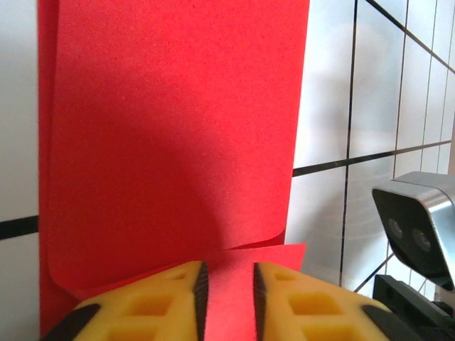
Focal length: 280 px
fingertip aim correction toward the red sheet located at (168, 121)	1 inch to the left, then 2 inches up
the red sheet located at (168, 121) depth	3 inches
